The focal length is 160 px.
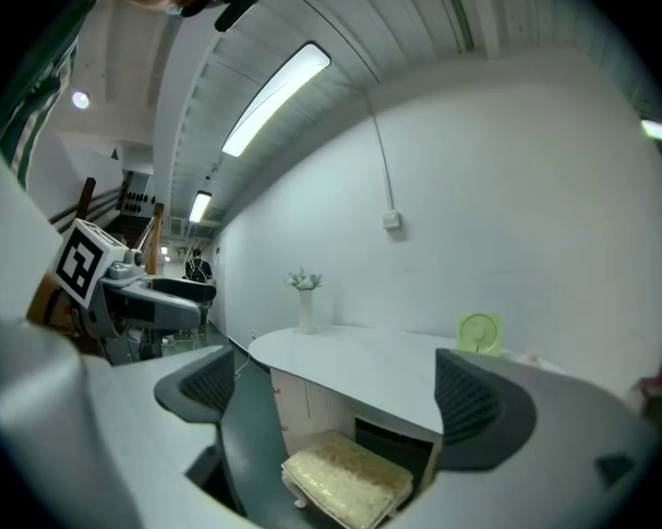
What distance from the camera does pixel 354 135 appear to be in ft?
3.409

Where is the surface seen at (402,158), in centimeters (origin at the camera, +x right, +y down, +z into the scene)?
(41.4, -61.4, 81.3)

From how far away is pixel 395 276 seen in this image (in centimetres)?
82.5

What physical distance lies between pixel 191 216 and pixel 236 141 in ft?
7.051

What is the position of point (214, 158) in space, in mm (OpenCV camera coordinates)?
(-1488, -1350, 1634)

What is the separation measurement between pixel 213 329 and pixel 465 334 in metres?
4.449

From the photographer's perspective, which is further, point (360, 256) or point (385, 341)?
point (360, 256)

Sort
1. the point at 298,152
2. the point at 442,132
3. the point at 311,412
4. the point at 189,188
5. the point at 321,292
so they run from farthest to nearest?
the point at 189,188 → the point at 298,152 → the point at 321,292 → the point at 442,132 → the point at 311,412

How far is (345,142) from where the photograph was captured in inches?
43.14

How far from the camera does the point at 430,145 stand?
70.5 cm

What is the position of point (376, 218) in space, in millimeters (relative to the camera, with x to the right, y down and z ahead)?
(264, -265, 913)

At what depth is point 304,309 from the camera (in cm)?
86.6

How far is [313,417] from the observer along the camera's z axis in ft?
1.704

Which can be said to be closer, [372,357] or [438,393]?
[438,393]

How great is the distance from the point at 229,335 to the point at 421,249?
125.94 inches

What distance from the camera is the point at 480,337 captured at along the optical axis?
1.214 feet

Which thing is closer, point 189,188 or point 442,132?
point 442,132

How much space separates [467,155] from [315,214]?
3.418ft

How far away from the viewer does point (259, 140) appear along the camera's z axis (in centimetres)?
150.0

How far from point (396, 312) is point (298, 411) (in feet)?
2.138

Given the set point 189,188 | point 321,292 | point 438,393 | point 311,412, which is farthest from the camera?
point 189,188

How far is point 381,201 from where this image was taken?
89.9cm

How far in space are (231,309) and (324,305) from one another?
6.911ft
